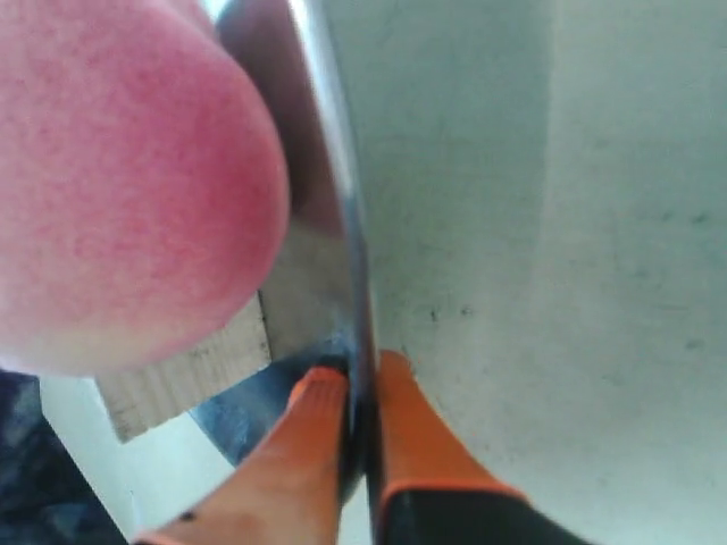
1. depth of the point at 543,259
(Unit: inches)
5.8 inches
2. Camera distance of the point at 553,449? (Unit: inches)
6.1 inches
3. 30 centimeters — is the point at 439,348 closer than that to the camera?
yep
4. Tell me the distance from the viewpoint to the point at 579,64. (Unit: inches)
5.1 inches
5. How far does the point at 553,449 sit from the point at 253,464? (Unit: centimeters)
10.7 centimeters
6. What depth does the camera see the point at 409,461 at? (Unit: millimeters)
77 millimeters
